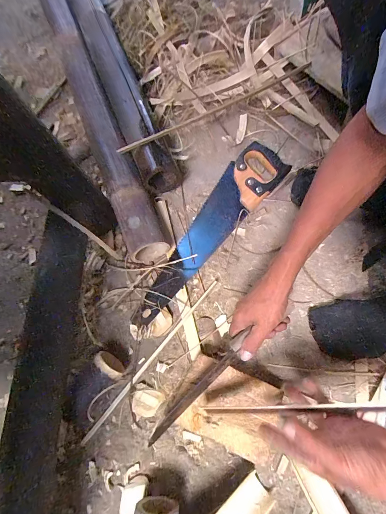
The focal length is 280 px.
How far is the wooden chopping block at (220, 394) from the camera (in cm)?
47.3
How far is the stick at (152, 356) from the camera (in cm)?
51.9
